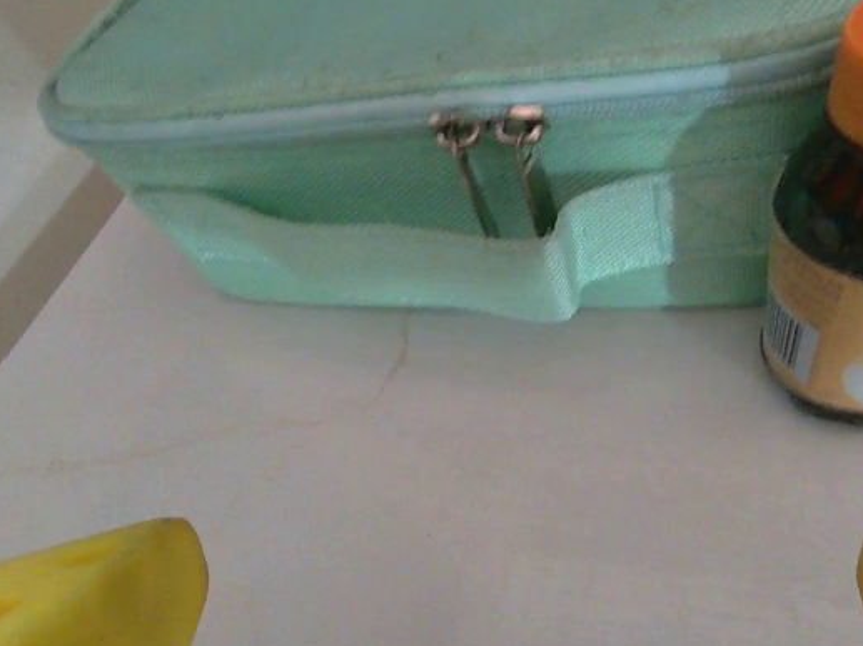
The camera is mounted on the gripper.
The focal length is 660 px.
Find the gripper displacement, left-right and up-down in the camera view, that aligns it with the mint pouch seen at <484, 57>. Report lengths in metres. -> Aiming the tool tip at the mint pouch seen at <484, 57> without moving forward requires 0.010 m to the left and 0.058 m up.
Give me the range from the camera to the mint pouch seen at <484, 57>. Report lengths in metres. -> The camera sees the mint pouch seen at <484, 57> at a depth of 0.153 m.
